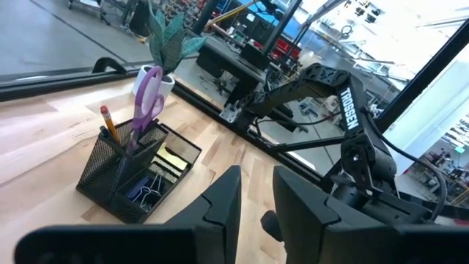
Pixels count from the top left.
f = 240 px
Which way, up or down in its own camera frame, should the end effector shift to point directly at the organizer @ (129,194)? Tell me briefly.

I'd say down.

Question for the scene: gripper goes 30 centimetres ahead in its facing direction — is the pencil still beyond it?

no

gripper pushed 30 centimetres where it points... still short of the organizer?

no

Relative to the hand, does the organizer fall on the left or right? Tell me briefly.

Confirmed: left.

